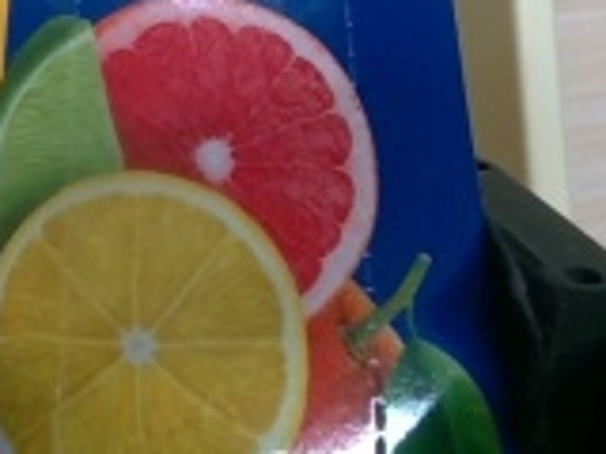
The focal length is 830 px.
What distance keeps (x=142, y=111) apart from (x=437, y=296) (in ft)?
0.11

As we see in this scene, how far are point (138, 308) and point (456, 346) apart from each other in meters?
0.03

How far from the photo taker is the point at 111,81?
0.08m

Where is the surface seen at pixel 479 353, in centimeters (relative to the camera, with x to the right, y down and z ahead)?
(1.6, 1.2, 8.5)

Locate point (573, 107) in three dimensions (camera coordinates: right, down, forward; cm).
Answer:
(11.2, -5.2, 38.2)

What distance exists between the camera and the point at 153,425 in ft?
0.25

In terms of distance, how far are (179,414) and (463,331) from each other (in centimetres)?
2.9

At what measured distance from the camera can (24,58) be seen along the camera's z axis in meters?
0.08

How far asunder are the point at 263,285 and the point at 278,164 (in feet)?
0.04

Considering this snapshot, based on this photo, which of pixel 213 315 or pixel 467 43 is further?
pixel 467 43

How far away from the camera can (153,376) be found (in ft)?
0.25

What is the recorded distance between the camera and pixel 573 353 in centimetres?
8.2

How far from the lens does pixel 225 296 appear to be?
8.0 centimetres

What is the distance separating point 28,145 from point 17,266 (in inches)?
0.48

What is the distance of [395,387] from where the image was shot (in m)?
0.08

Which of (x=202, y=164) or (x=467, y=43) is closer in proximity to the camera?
(x=202, y=164)

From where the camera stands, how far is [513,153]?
201 mm

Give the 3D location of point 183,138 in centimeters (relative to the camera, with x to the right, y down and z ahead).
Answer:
(-1.2, -0.9, 8.2)

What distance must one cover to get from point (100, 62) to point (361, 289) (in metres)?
0.03

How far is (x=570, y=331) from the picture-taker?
0.08 meters
